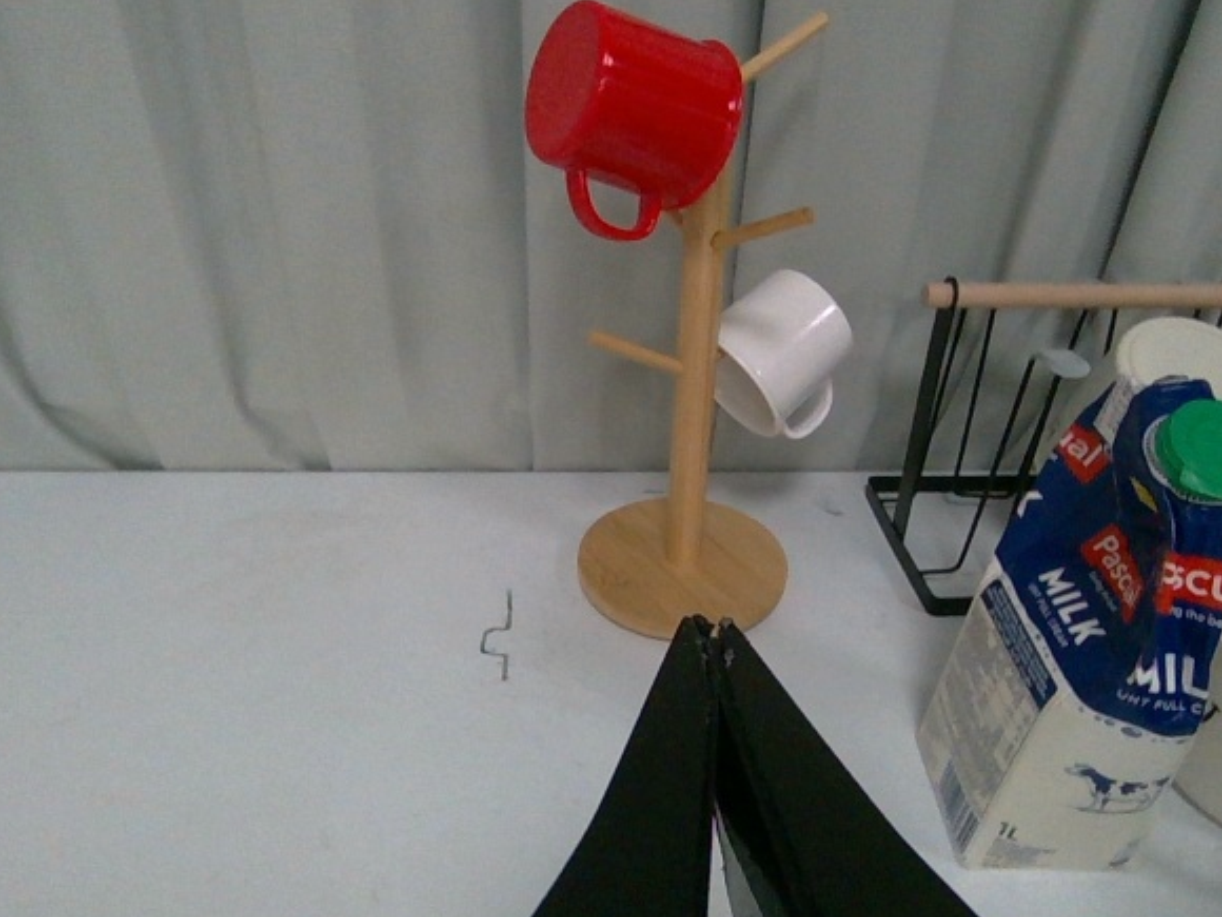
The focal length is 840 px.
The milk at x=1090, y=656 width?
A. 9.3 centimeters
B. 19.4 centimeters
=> A.
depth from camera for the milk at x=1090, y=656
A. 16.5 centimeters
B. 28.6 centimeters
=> B.
